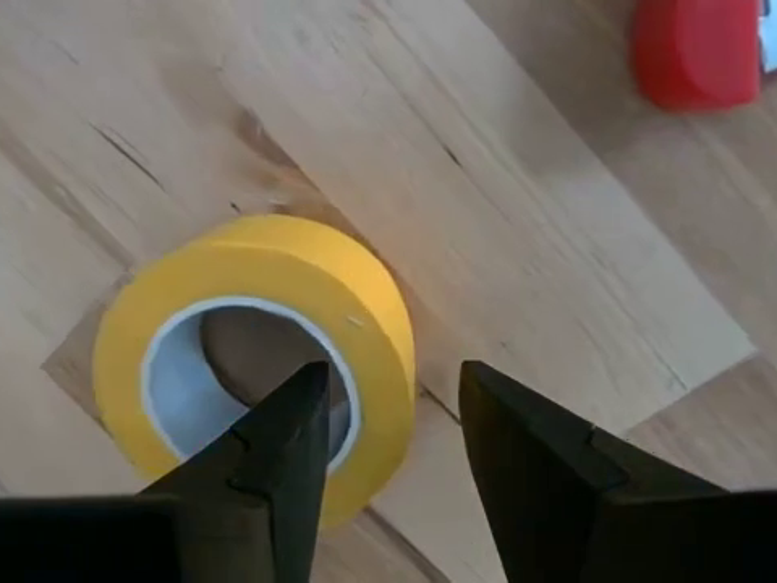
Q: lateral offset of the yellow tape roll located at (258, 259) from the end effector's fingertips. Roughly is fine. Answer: left 1 inch
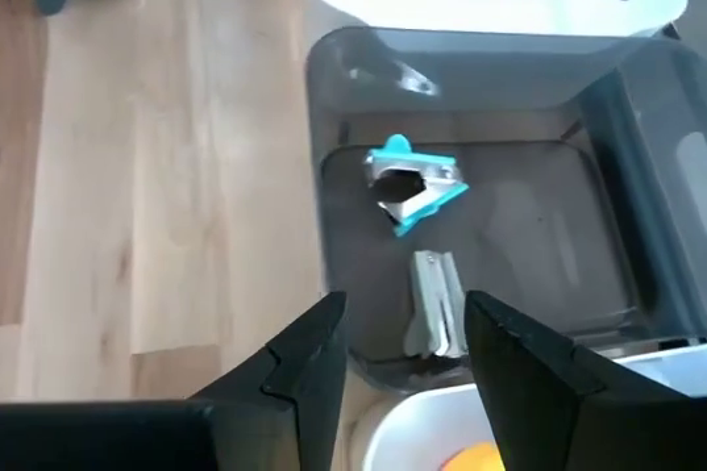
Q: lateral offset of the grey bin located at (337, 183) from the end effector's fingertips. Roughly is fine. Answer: left 1 inch
